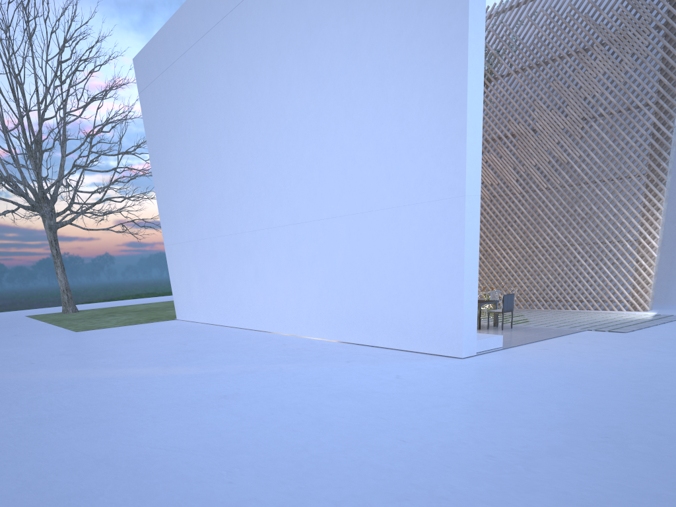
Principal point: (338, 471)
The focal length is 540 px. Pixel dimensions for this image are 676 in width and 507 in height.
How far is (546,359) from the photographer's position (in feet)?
16.0

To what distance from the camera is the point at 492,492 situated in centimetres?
232

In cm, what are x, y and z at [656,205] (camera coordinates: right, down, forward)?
(410, -343, 700)

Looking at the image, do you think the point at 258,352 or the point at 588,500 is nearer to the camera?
the point at 588,500

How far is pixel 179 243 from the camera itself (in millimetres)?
9845

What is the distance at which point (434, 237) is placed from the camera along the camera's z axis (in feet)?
16.5

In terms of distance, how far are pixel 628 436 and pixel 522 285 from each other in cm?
649

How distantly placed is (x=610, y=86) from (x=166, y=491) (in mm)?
7899

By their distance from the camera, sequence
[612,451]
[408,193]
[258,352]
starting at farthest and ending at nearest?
[258,352]
[408,193]
[612,451]

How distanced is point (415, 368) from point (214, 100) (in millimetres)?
5562

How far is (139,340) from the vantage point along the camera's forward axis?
8.14 metres

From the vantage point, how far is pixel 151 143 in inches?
381

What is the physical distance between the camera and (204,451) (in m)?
3.09

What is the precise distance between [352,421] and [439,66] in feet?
10.8

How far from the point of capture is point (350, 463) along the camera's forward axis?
2.76 metres

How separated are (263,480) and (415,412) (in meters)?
1.34

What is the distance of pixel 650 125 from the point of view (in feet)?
22.1

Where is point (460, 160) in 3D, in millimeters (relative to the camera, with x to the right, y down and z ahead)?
(1032, -2622, 4577)

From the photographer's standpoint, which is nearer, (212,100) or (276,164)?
(276,164)

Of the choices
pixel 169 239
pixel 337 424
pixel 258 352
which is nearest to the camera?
pixel 337 424

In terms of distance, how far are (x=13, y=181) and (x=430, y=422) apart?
49.8 ft

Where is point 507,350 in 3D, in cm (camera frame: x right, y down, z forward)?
(168, -120, 538)

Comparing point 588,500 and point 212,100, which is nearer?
point 588,500
